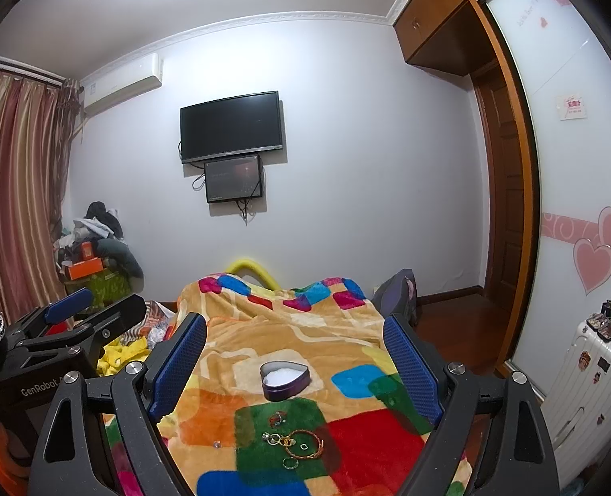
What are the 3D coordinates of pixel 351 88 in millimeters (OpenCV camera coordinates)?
(354, -1188, 1554)

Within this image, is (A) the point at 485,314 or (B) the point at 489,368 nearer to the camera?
(B) the point at 489,368

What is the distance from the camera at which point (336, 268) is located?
5.950ft

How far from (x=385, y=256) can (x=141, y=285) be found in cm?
202.4

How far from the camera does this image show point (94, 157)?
1.50 metres

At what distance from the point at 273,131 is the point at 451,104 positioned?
60.83 inches

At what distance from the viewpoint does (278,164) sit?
1.65 m

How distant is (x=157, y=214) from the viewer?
165.7 centimetres

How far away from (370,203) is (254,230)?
850 millimetres

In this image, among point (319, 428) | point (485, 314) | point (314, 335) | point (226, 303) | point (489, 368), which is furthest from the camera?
point (485, 314)

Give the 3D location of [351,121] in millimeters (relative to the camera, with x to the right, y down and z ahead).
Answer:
(343, -910, 1609)

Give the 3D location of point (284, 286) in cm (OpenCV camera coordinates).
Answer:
(-15.8, 28.3, 181.7)

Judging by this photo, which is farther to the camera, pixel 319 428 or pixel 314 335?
pixel 314 335

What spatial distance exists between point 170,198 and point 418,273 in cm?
203.2

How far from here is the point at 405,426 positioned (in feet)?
0.95

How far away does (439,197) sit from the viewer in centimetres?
175.1

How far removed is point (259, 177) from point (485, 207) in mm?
1914

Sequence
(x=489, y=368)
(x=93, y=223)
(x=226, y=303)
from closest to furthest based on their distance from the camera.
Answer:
(x=226, y=303) → (x=489, y=368) → (x=93, y=223)

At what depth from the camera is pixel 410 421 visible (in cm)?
30.1

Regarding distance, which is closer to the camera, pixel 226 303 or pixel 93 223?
pixel 226 303

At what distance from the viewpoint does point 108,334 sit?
0.10m

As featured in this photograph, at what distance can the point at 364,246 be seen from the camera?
5.887 ft

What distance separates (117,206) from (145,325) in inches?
47.84
